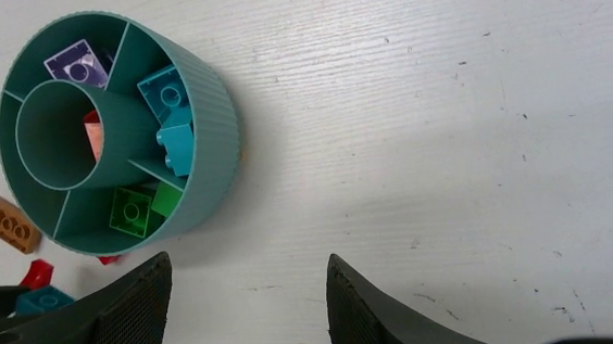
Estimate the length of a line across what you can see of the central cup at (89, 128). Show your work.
Real span ~ 5.5 cm
Edges: (89, 86), (89, 187)
Apparent span = 187 - 86 = 101 px
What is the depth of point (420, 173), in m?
0.295
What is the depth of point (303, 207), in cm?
32.3
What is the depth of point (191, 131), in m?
0.248
